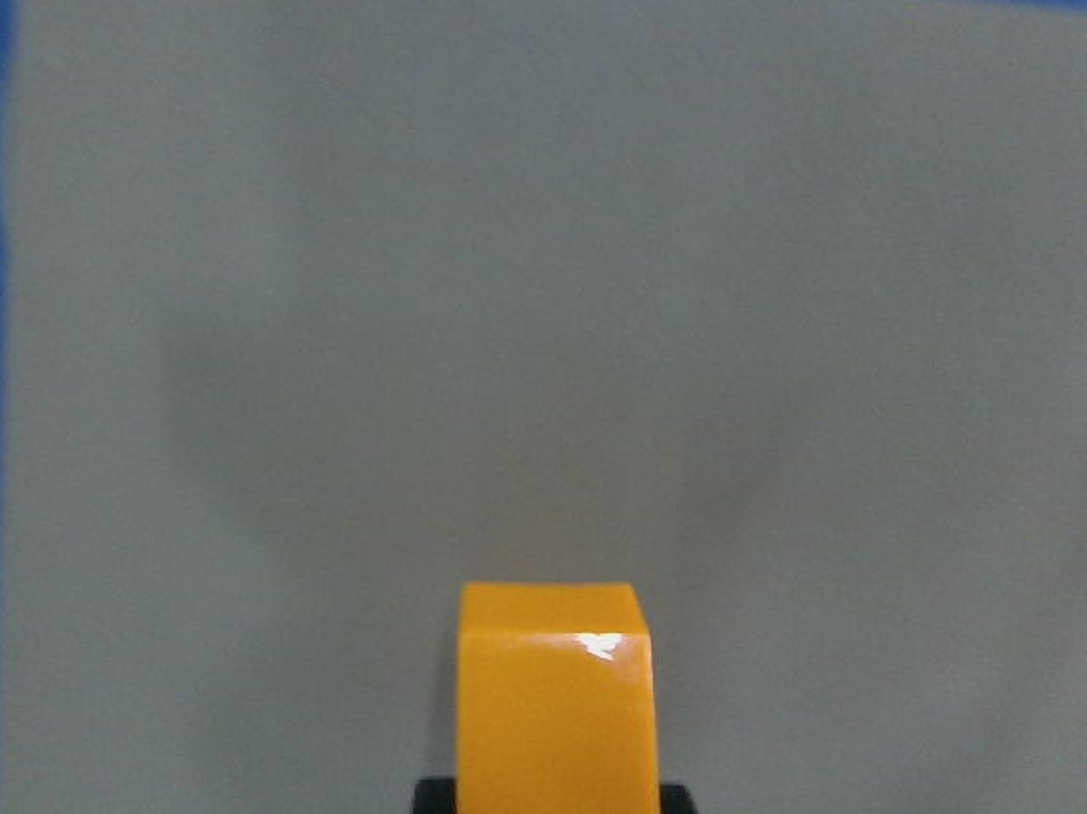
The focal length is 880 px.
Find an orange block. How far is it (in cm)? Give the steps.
Pixel: (556, 700)
Edges: (457, 698), (652, 698)
Span in pixels = 652 − 457 = 195 px
Real span ≈ 2.9 cm
Distance = focal length × real span ÷ span in pixels = 880 × 2.9 ÷ 195 = 13.1 cm
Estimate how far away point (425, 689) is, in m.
0.197
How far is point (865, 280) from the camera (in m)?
0.185
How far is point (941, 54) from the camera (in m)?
0.179
